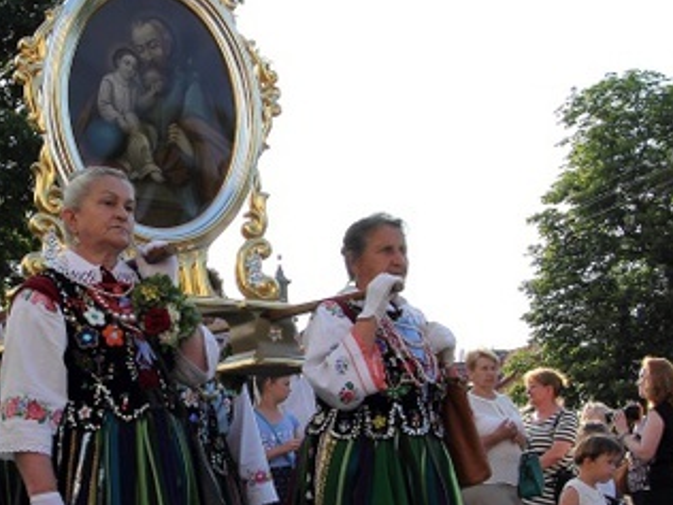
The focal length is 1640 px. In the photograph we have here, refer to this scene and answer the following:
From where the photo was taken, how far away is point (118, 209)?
210 inches

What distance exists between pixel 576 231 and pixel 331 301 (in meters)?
43.2

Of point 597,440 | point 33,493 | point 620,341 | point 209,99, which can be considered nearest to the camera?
point 33,493

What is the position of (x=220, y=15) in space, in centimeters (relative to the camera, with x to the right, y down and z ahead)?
(-128, -260, 1827)

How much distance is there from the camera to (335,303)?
226 inches

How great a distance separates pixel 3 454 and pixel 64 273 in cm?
63

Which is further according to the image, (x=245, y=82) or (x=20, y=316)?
(x=245, y=82)

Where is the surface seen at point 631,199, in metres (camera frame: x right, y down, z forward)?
(8.53, -1.52, 48.57)

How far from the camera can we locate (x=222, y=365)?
1385 centimetres

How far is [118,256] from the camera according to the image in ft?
17.9

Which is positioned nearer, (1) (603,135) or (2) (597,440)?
(2) (597,440)

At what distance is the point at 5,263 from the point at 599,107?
2565cm

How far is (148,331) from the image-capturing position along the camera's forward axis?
17.2ft

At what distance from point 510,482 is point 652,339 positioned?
3661 centimetres

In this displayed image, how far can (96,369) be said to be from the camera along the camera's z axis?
5.15 meters

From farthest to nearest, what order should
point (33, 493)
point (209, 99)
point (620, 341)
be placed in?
point (620, 341), point (209, 99), point (33, 493)

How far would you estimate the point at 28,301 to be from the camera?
16.7 feet

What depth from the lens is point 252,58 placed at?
18.5 m

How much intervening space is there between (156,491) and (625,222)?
44419 mm

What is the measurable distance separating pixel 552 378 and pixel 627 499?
146 cm

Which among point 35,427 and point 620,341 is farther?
point 620,341

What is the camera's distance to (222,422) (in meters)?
6.56

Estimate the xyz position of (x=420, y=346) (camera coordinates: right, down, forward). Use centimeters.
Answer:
(29, 33, 577)
